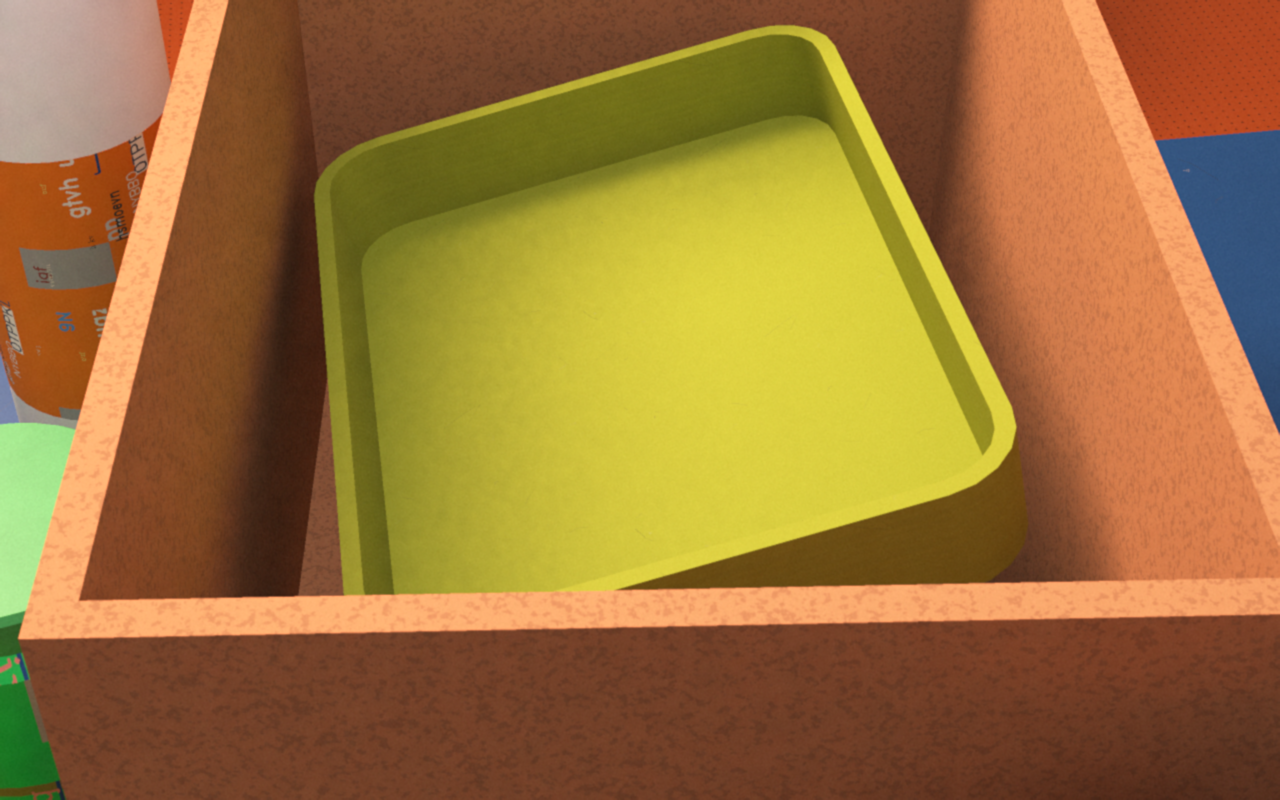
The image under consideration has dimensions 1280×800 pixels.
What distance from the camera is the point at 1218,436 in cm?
43.0

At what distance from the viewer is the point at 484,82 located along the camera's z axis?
0.723m

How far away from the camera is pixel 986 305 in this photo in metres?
0.670

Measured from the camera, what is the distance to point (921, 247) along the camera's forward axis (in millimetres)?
572

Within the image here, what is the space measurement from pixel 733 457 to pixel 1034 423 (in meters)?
0.099

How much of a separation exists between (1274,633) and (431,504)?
11.01 inches

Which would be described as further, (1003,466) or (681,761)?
(1003,466)

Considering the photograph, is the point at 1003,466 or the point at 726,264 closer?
the point at 1003,466

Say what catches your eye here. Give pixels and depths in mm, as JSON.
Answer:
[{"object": "tray", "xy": [655, 344], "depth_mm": 621}]

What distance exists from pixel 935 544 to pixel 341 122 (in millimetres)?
327

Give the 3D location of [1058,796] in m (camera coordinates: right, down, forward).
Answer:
(0.090, 0.085, 0.416)

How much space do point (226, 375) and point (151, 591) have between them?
4.41 inches

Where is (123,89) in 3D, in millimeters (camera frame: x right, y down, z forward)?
(-164, -99, 616)

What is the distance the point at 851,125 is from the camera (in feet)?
2.076

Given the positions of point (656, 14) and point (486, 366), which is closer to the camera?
point (486, 366)

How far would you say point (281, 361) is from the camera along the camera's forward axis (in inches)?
25.42

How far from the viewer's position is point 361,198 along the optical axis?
0.685m

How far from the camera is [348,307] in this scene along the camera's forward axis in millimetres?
632
